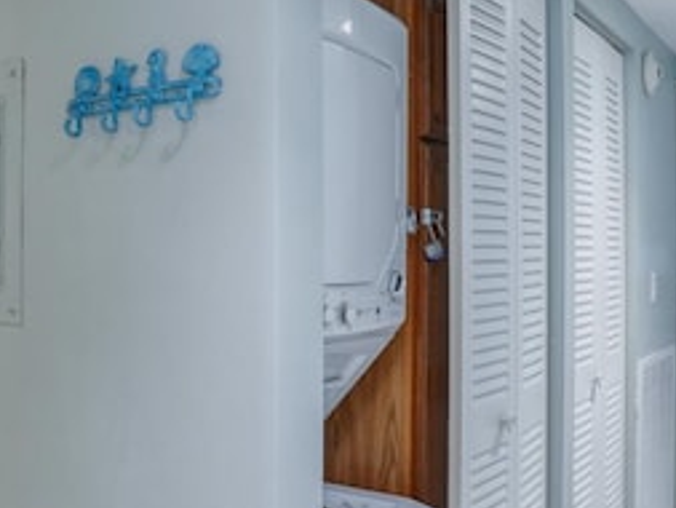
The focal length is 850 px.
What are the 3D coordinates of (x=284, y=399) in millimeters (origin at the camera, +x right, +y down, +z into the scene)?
(-78, 198, 1167)

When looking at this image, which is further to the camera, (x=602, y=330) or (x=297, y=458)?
(x=602, y=330)

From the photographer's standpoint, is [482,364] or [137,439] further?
[482,364]

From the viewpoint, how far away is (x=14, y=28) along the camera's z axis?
1416 mm

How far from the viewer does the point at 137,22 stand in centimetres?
126

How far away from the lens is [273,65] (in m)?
1.15

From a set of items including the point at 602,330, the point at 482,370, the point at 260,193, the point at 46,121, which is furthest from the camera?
the point at 602,330

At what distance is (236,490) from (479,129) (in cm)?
95

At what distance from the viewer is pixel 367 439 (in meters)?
1.93

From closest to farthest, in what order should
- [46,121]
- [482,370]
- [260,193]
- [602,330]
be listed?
[260,193] < [46,121] < [482,370] < [602,330]

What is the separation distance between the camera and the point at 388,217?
5.34ft

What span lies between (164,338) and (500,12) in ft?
3.59

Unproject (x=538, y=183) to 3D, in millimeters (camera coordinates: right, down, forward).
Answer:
(454, -167, 2143)

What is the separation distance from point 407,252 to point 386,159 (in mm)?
341

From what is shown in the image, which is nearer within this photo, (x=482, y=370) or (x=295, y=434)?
(x=295, y=434)

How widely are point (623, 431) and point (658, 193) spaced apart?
3.08 feet

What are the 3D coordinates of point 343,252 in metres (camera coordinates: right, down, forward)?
(0.00, 0.00, 1.46)

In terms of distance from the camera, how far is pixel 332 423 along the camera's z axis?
1.98m

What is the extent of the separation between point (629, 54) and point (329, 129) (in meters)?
1.85

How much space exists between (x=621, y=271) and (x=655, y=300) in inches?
22.6

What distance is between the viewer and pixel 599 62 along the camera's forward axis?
8.63 ft

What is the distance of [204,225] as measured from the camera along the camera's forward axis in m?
1.20

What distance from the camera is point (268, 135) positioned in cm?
115
